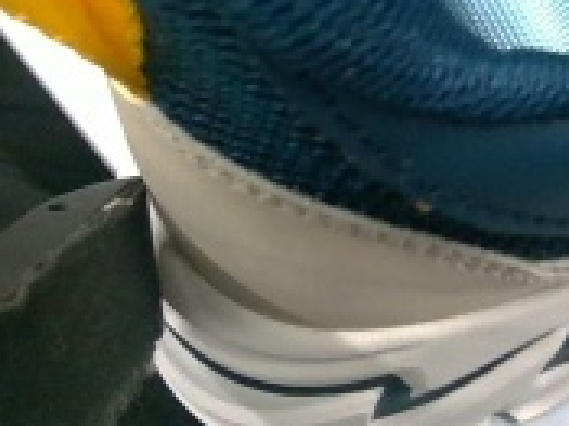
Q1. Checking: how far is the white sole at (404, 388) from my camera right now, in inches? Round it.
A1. 5 inches

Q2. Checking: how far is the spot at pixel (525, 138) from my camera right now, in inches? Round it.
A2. 3 inches

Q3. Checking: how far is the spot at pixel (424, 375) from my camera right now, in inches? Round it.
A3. 5 inches

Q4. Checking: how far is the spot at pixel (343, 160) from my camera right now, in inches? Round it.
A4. 3 inches

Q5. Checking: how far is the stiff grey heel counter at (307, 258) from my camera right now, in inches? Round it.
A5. 4 inches

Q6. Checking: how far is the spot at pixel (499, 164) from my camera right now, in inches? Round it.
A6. 3 inches

